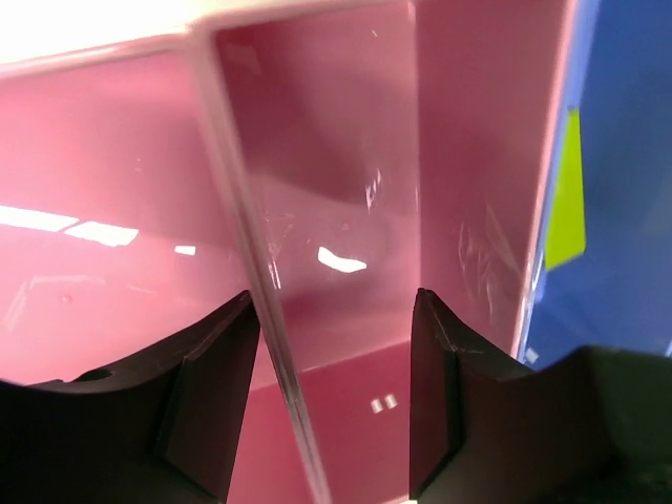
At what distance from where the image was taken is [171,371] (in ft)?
0.27

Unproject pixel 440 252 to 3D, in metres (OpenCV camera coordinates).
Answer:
(0.044, -0.001, 0.173)

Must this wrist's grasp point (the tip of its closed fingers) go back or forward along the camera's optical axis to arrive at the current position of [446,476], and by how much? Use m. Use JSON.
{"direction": "back", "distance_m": 0.068}

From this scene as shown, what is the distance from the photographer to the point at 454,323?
10.7cm

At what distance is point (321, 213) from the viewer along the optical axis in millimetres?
167

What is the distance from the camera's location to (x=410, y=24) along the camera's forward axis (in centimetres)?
13.7

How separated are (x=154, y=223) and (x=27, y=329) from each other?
6.8 cm

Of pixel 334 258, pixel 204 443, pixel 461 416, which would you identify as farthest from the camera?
pixel 334 258

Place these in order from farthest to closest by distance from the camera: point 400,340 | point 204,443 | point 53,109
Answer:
point 400,340 → point 53,109 → point 204,443

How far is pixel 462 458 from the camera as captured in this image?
2.75 inches

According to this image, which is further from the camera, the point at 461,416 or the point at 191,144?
the point at 191,144

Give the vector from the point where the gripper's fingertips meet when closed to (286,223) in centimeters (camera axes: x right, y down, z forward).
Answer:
(-1.4, -3.0, 1.4)

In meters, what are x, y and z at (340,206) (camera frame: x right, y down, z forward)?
(0.002, -0.020, 0.167)

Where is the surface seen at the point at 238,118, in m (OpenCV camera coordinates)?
(-0.033, -0.046, 0.138)

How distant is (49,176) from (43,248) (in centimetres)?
2.8

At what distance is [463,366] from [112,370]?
0.226 ft

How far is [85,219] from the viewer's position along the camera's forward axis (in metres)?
0.14

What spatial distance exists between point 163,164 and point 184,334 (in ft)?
0.22

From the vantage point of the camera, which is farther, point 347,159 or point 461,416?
point 347,159

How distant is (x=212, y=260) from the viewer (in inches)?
6.49

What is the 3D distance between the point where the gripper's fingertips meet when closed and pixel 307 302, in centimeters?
3.9

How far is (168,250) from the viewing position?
15.7 centimetres

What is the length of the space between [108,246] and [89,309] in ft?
0.10

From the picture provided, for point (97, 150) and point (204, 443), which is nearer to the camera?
point (204, 443)

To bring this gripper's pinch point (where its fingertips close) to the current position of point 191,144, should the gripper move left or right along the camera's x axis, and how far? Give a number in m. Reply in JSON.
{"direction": "left", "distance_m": 0.043}

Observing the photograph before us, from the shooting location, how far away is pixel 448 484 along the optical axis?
0.08 meters

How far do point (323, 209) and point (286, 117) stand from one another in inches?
1.55
